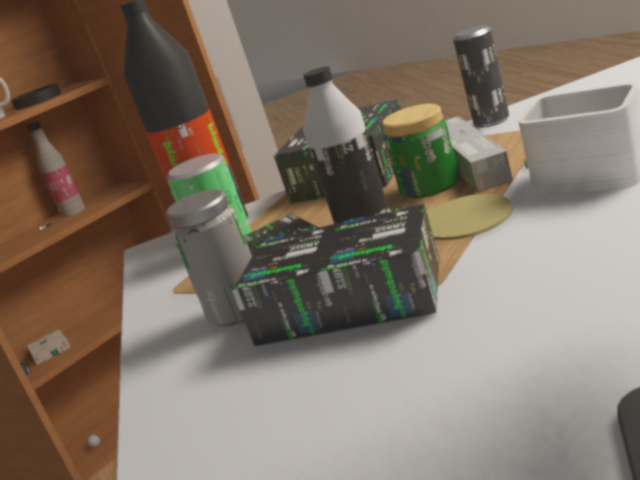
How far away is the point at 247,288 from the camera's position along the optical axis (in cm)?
68.3

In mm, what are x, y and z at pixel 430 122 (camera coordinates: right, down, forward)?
(127, -135, 883)

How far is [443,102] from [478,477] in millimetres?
3629

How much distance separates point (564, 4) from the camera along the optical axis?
4.261 m

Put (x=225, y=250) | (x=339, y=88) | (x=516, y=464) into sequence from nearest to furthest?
(x=516, y=464), (x=225, y=250), (x=339, y=88)

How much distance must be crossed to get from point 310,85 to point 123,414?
0.384 metres

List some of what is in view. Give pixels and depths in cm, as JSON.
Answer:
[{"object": "bottle", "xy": [341, 151], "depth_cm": 82.5}]

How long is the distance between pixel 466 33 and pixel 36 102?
1.074 metres

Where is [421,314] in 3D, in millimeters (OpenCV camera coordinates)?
(88, 64, 666)

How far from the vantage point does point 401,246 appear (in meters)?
0.662

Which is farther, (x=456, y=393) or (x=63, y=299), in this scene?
(x=63, y=299)

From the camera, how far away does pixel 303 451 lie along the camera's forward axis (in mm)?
549

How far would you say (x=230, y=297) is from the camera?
75.0 cm

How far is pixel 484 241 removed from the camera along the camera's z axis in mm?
766

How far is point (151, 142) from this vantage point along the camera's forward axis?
39.27 inches

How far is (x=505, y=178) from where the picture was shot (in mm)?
878

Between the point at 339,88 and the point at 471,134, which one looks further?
the point at 339,88

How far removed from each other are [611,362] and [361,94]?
4.290 m
